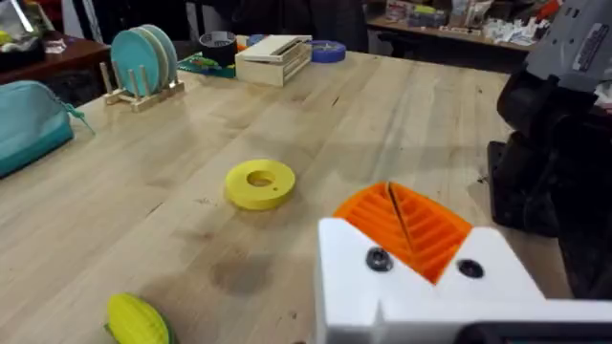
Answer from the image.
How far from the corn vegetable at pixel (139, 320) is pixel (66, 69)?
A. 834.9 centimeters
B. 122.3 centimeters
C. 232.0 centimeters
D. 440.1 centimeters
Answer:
B
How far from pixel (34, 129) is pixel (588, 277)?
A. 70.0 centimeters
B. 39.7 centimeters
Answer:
A
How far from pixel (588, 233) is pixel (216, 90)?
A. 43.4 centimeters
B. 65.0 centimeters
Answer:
B
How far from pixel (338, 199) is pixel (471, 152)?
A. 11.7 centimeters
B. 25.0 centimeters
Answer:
B
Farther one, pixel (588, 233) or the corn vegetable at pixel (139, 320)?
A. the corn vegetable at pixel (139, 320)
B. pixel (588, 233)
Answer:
B
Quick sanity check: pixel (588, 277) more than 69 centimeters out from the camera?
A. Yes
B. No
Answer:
B
